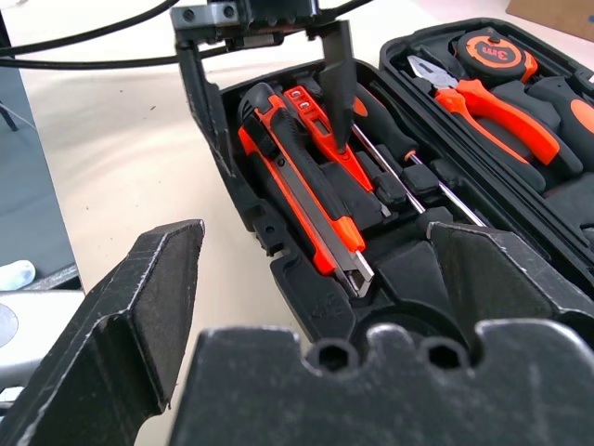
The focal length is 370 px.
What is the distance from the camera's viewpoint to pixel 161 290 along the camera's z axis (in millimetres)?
70

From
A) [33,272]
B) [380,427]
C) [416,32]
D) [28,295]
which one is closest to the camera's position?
[380,427]

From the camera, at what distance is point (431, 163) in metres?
0.238

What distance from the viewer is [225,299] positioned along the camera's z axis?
20.4 centimetres

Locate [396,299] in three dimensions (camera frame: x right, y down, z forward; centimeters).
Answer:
(5.2, 3.9, 18.6)

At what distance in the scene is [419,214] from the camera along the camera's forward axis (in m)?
0.218

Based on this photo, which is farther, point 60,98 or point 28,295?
point 28,295

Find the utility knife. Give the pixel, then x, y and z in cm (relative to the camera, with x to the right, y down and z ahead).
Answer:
(306, 200), at (0.7, -1.2, 21.3)

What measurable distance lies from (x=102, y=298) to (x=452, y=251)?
0.256ft

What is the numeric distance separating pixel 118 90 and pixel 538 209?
12.40 inches

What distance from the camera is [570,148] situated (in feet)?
0.818

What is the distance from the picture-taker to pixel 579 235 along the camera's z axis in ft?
0.670

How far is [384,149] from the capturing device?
0.245 metres

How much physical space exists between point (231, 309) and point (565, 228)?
0.192 m

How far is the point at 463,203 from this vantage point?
22.5 centimetres

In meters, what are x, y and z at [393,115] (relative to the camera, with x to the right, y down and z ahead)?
(0.071, -0.075, 0.265)

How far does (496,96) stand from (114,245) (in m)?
0.283

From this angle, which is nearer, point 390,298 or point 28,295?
point 390,298
